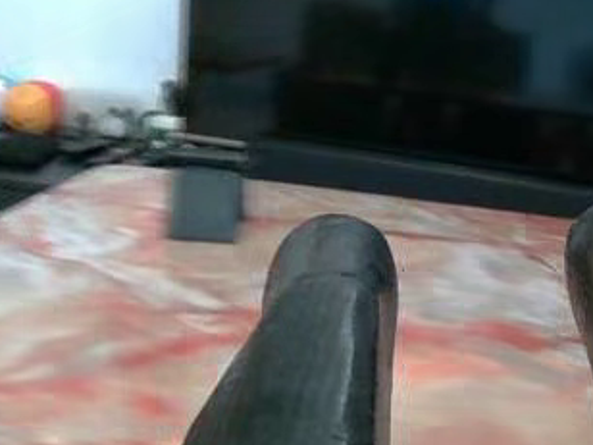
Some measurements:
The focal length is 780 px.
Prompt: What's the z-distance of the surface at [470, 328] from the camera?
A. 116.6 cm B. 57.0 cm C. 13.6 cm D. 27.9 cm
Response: B

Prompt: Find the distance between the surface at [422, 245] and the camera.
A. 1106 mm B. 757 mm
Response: B

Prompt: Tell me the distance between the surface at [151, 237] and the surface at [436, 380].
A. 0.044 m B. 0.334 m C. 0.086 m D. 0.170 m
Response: B

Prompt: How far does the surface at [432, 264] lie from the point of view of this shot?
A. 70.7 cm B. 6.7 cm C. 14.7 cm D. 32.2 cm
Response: A

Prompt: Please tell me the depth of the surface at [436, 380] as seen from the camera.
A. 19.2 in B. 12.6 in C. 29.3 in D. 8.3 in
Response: A

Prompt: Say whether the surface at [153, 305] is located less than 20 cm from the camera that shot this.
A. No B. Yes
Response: A

